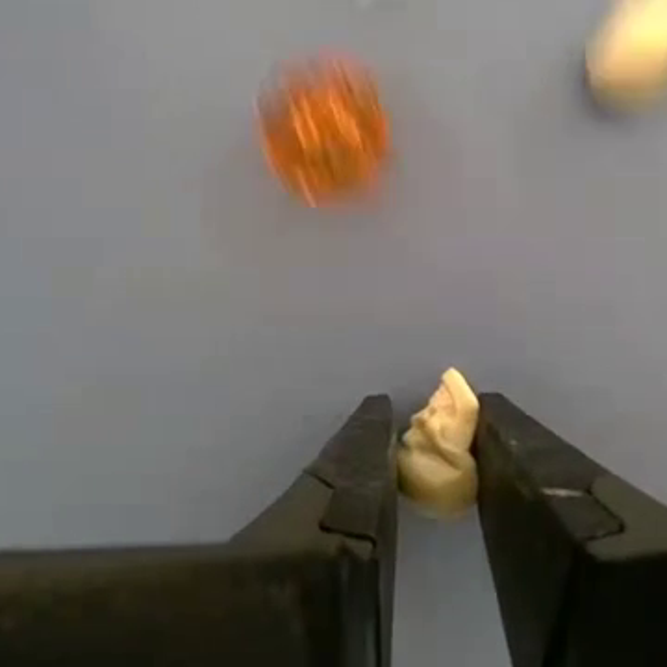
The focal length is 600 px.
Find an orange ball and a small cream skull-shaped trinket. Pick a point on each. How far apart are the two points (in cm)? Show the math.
Orange ball: pixel (323, 126), depth ≈ 10.9 cm
Small cream skull-shaped trinket: pixel (432, 445), depth ≈ 9.9 cm
Difference across the image ≈ 5.9 cm
Depth difference = 10.9 - 9.9 = 1.0 cm
Distance = √(difference across the image² + depth difference²) = √(5.9² + 1.0²) = 6.0 cm
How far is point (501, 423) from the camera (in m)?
0.091
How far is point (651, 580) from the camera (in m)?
0.049
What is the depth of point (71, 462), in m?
0.112
